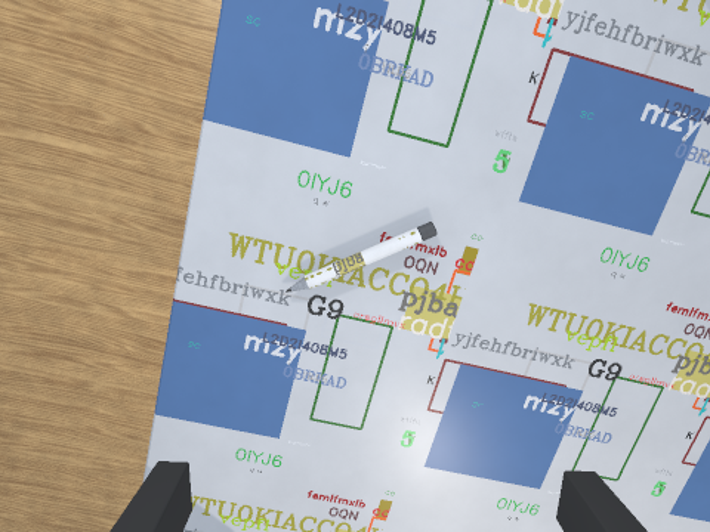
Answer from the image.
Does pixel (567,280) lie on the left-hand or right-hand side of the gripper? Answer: right
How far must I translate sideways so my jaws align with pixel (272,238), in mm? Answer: 68 mm to the left
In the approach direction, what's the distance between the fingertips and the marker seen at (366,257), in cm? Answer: roughly 27.1 cm
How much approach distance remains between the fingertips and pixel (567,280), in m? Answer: roughly 0.292 m
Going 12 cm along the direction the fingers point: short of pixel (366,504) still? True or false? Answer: true
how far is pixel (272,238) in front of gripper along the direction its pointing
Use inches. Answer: roughly 11.0 in
